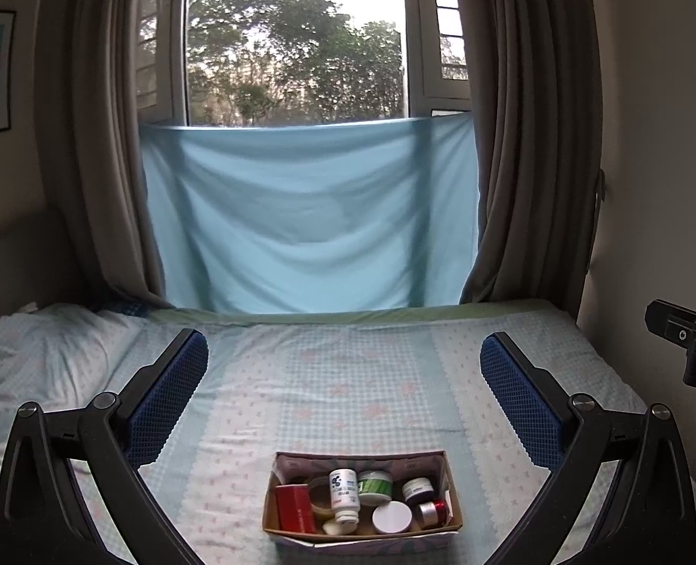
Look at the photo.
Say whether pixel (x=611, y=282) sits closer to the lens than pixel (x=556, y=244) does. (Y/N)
Y.

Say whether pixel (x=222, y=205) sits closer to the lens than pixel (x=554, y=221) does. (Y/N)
N.

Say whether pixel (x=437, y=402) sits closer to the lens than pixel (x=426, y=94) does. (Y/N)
Y.

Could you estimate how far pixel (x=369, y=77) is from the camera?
Maybe 0.971 meters.

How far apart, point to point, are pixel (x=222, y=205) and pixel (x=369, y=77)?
My estimate is 0.715 meters.

